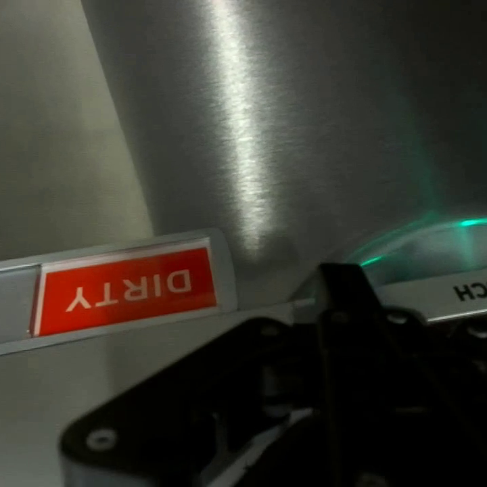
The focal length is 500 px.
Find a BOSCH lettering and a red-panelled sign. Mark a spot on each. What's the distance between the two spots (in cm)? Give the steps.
BOSCH lettering: at (471, 291), depth ≈ 20.1 cm
Red-panelled sign: at (98, 295), depth ≈ 21.9 cm
Difference across the image ≈ 15.6 cm
Depth difference = 21.9 - 20.1 = 1.8 cm
Straight-line distance = √(difference across the image² + depth difference²) = √(15.6² + 1.8²) = 15.7 cm
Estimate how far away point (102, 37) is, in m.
0.403
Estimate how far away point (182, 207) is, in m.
0.263
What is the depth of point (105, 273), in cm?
22.7
